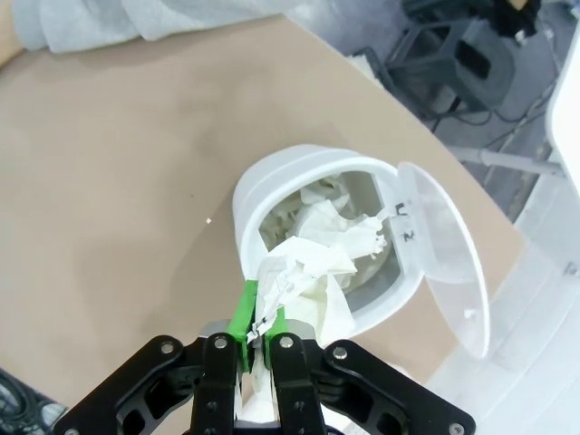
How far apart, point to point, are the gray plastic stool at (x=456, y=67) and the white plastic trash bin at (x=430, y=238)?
Around 90.4 centimetres.
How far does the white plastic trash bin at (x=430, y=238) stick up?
Around 24.0 centimetres.
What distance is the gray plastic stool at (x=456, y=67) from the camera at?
Around 82.6 centimetres.
